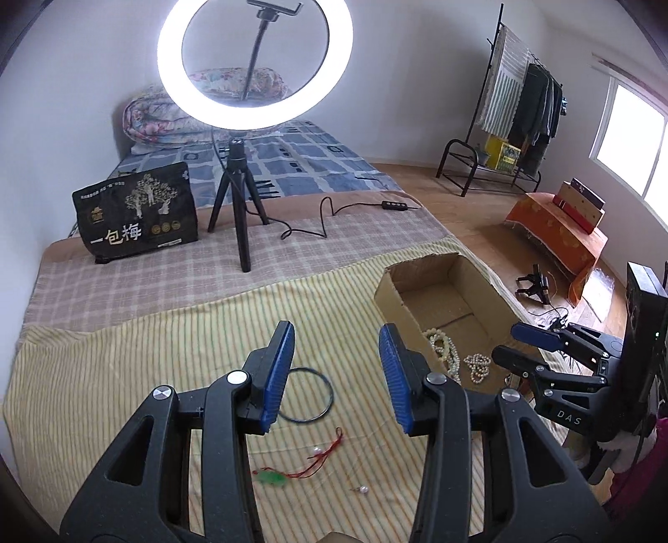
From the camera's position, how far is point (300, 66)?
1.180 meters

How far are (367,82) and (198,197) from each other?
144.3cm

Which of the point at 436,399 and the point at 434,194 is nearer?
the point at 436,399

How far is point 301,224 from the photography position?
505 mm

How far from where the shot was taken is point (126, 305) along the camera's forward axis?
0.285 metres

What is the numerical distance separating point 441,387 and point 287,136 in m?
1.208

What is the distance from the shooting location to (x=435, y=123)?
5.861 feet

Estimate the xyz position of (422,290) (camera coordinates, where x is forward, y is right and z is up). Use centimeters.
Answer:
(40.6, 14.4, -4.3)

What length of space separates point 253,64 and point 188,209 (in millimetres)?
258

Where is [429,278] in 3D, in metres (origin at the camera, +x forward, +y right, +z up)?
(0.406, 0.156, -0.024)

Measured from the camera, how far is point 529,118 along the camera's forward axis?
1422 mm

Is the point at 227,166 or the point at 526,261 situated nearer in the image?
the point at 227,166

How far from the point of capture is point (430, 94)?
5.196 feet

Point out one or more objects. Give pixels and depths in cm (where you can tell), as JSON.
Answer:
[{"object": "black snack bag", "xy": [138, 213], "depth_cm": 33.5}, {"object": "tripod", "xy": [242, 200], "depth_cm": 36.6}, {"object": "green pendant", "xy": [272, 478], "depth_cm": 18.1}, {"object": "dark bangle", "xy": [323, 382]}, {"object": "cardboard box", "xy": [449, 272], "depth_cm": 42.2}]

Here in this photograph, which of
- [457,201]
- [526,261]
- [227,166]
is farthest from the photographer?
[457,201]

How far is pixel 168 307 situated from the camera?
0.303 meters

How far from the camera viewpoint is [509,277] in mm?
1052

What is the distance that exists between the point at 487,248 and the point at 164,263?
1408 mm
